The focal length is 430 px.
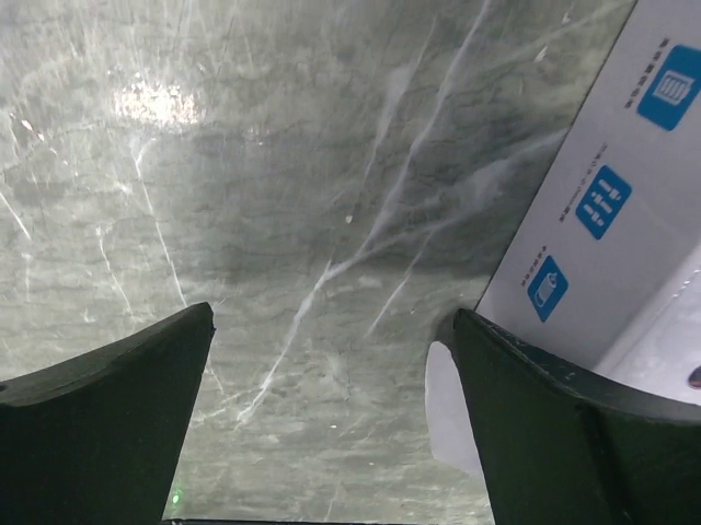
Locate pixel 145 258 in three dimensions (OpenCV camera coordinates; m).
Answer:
(-0.075, -0.002, 0.157)

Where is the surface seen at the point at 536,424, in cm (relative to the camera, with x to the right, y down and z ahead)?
(3.7, 3.2, 8.4)

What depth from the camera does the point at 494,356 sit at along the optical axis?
0.108 metres

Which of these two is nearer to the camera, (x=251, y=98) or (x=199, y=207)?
(x=251, y=98)

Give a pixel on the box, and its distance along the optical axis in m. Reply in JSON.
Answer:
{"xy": [613, 219], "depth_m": 0.097}

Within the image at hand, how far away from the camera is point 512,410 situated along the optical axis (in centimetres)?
9.6

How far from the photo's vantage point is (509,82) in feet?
0.403

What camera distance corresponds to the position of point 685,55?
89mm

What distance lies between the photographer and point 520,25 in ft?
0.375

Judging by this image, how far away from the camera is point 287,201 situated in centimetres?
14.5

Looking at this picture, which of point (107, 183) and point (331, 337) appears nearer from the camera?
point (107, 183)

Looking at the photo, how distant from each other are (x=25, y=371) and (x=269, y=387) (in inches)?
4.38

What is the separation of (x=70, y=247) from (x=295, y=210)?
0.275 feet

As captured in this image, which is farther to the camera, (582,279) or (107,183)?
(107,183)

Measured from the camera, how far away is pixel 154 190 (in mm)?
141

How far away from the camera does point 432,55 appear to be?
0.118 metres

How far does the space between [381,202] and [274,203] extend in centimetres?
3.6

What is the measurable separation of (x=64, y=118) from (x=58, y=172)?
19 millimetres
